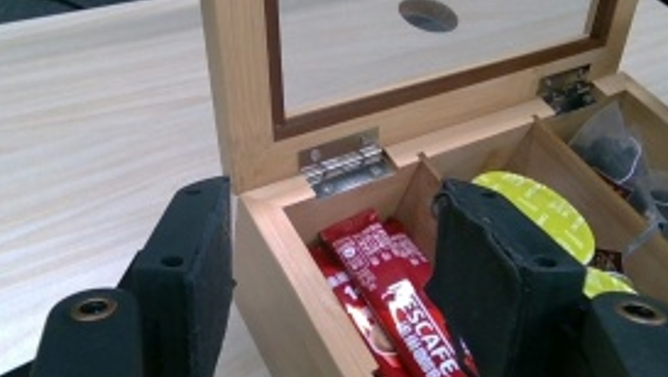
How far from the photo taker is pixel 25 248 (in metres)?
0.241

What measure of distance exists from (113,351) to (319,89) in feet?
0.532

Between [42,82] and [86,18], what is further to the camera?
[86,18]

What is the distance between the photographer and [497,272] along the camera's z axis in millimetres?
83

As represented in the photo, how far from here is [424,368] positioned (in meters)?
0.188

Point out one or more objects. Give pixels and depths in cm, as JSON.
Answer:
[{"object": "red sticks", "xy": [409, 317], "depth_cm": 19.8}]

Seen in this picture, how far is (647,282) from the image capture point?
9.10 inches

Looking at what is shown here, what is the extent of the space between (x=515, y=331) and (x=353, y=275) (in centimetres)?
13.6

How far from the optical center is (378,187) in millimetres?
223

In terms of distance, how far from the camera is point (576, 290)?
0.251ft

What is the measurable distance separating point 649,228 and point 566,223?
1.42 inches

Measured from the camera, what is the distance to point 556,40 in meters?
0.274

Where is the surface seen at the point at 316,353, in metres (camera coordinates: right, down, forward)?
(-0.006, 0.054, 0.174)

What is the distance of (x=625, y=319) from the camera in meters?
0.070

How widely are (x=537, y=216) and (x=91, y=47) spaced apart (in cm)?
28.8

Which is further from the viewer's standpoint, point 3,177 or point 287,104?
point 3,177

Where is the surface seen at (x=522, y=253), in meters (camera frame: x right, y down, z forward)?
(0.028, 0.010, 0.081)

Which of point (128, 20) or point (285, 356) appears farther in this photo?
point (128, 20)
